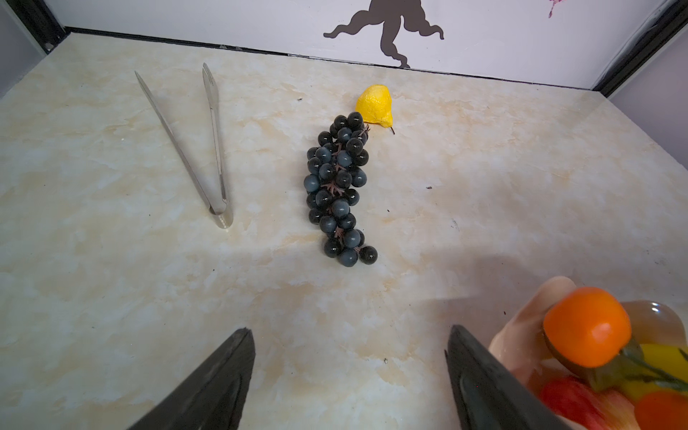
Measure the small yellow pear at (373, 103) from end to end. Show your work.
True span ≈ 5.1 cm
Edges: (357, 100), (391, 108)
Span in pixels = √((391 − 357)² + (108 − 100)²) = 35 px
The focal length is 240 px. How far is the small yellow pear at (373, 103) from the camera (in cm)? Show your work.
Depth = focal length × true span ÷ span in pixels = 240 × 5.1 ÷ 35 = 35.0 cm
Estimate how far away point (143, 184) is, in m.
0.263
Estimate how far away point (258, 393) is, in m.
0.185
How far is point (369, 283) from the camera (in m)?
0.246
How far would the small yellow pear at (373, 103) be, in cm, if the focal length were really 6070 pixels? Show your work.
Depth = focal length × true span ÷ span in pixels = 6070 × 5.1 ÷ 35 = 884.5 cm
